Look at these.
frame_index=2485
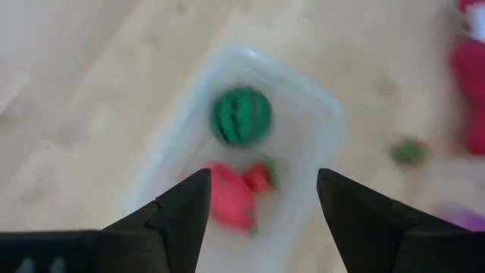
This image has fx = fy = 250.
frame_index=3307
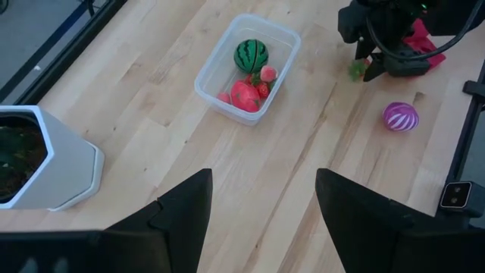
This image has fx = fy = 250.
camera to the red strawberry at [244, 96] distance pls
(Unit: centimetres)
40.7 centimeters.

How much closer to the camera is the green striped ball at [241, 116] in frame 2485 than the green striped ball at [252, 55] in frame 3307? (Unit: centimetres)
20.9 centimeters.

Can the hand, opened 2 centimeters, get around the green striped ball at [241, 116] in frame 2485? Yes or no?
No.

